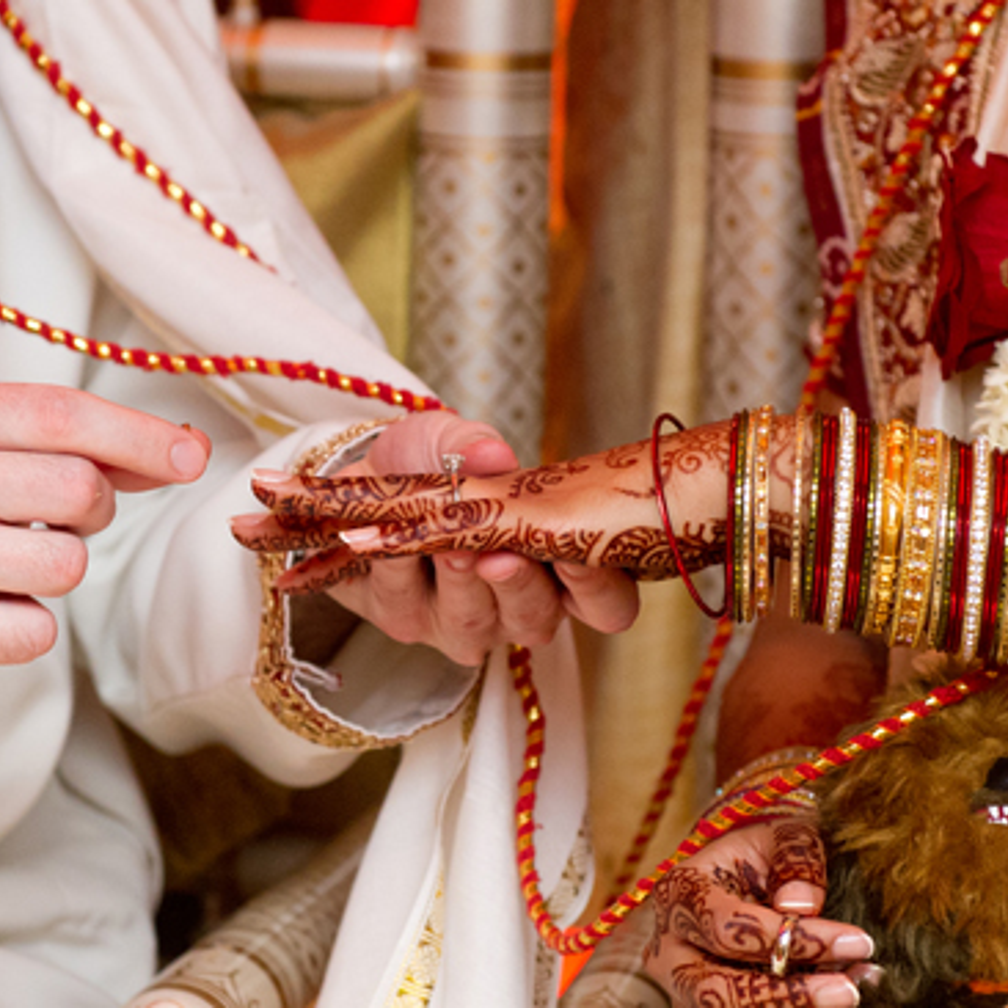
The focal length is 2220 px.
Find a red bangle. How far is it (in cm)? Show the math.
Position in the image: (995, 554)
Edge pixels: (987, 659), (1006, 453)
Span in the image = √((1006 - 987)² + (659 - 453)²) = 207 px
Physical span ≈ 7.3 cm
Distance from the camera = focal length · physical span / span in the image = 2220 · 7.3 / 207 = 78.3 cm
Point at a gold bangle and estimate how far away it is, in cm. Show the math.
Position in the image: (976, 546)
Edge pixels: (968, 659), (984, 439)
Span in the image = √((984 - 968)² + (659 - 439)²) = 221 px
Physical span ≈ 7.7 cm
Distance from the camera = focal length · physical span / span in the image = 2220 · 7.7 / 221 = 77.3 cm
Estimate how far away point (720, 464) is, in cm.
80.1
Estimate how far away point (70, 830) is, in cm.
107.1
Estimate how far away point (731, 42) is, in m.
1.145
